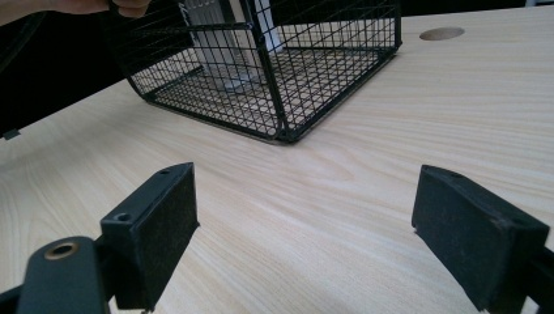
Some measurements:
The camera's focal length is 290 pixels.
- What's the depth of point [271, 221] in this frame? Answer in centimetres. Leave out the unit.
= 18.2
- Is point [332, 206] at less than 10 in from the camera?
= Yes
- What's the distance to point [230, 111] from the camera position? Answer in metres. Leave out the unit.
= 0.330
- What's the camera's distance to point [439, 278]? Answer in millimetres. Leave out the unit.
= 128
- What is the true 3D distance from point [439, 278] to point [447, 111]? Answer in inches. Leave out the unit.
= 5.7
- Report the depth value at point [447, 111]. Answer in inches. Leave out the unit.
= 8.8
